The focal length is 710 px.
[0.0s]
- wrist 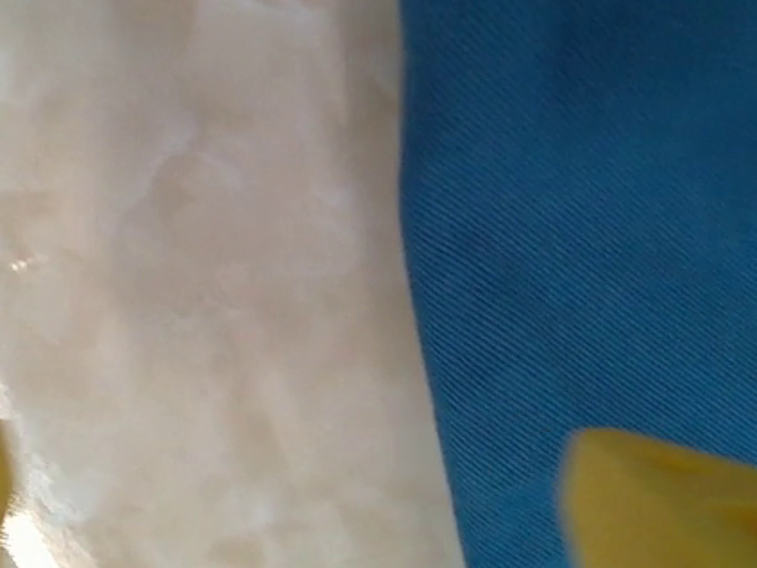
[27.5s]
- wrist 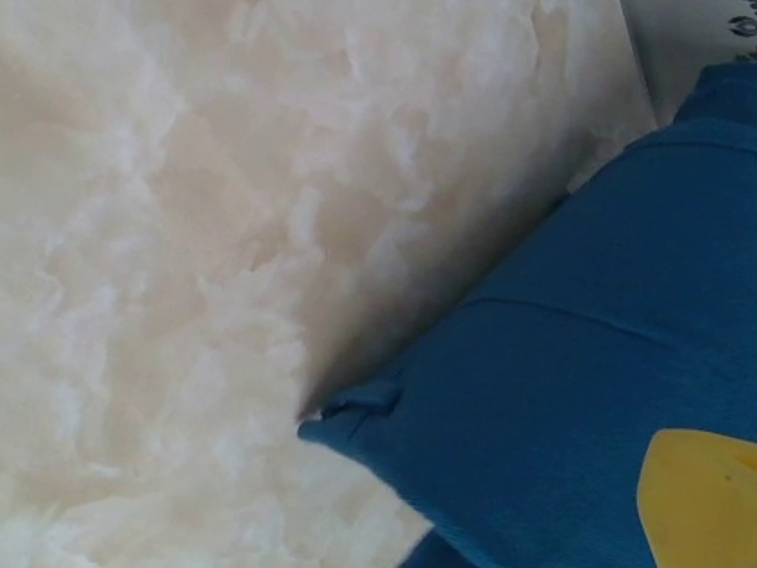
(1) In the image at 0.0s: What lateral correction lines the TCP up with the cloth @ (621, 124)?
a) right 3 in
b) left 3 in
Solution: a) right 3 in
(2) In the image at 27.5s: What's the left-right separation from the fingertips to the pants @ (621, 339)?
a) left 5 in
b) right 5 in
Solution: b) right 5 in
